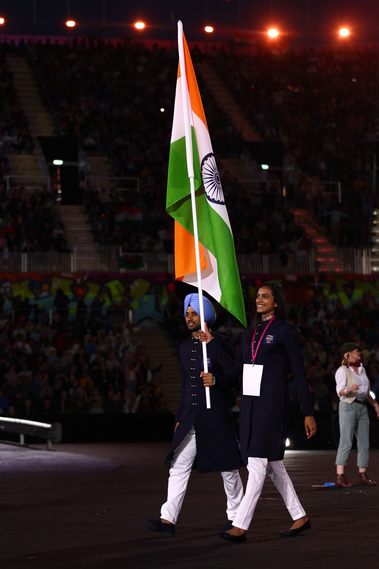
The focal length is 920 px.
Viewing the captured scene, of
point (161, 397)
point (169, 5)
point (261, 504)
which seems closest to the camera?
point (261, 504)

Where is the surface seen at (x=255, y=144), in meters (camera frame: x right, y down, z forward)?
(2.34, -4.99, 32.88)

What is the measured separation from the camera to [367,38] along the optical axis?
3984 centimetres

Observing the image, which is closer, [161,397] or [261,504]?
[261,504]

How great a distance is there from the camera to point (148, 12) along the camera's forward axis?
130ft

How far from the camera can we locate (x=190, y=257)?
26.6 feet

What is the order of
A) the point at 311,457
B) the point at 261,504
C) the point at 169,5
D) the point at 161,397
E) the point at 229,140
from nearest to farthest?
the point at 261,504 < the point at 311,457 < the point at 161,397 < the point at 229,140 < the point at 169,5

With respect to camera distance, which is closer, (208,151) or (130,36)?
(208,151)

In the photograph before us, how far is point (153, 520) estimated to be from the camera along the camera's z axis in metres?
7.34

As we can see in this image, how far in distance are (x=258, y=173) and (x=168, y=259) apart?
7.07m

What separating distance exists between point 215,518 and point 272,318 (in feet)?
7.23

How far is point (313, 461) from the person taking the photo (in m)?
15.5

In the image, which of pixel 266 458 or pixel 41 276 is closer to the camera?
pixel 266 458

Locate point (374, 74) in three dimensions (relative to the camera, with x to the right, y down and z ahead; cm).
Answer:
(767, -869, 3825)

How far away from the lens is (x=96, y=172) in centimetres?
3059

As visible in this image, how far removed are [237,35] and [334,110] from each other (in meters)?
7.58

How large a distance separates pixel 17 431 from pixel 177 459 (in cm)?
1059

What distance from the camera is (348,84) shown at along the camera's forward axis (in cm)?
3722

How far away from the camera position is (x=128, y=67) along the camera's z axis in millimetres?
35469

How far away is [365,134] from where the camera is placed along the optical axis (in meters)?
33.8

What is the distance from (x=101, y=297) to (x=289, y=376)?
6.08 m

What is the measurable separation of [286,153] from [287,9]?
11419mm

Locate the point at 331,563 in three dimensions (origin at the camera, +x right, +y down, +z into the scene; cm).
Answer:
(94, 185, 613)
